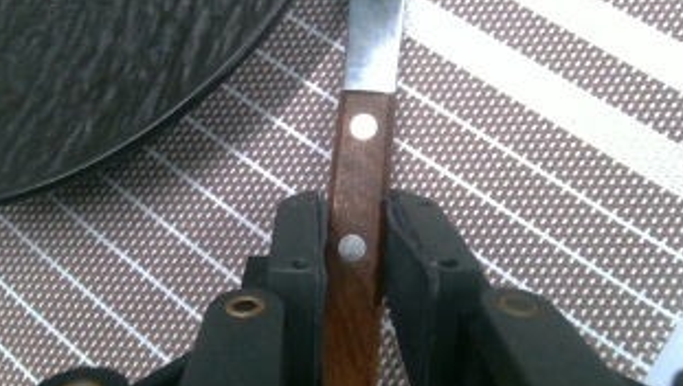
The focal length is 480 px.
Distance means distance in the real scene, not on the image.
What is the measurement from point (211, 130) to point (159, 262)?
37 millimetres

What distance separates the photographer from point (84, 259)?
119 millimetres

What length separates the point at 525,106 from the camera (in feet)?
0.397

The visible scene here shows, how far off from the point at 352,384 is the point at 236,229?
49 mm

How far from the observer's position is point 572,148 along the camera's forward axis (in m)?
0.119

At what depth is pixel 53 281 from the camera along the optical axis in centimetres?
11.8

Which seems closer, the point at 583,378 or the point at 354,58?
the point at 583,378

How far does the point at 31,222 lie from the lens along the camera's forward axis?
121mm

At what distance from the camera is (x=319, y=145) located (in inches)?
4.80

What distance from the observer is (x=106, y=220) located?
0.395 feet

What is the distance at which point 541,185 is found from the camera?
11.8 cm

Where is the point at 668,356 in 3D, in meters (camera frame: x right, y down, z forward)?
(0.072, 0.036, 0.110)

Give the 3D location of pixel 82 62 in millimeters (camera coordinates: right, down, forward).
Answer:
(-64, -32, 114)

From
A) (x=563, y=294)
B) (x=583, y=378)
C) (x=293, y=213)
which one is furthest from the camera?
(x=563, y=294)

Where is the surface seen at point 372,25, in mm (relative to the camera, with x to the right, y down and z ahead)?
(7, -38, 108)

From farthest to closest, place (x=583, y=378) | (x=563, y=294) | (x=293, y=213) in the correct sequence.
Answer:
1. (x=563, y=294)
2. (x=293, y=213)
3. (x=583, y=378)

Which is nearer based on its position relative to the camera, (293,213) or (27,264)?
(293,213)

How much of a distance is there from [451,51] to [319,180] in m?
0.048

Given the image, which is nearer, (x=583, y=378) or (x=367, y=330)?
(x=583, y=378)

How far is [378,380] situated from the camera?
95mm

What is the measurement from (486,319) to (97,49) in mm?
108

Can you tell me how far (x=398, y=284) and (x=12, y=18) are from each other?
0.400ft

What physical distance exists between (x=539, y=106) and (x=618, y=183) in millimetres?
26
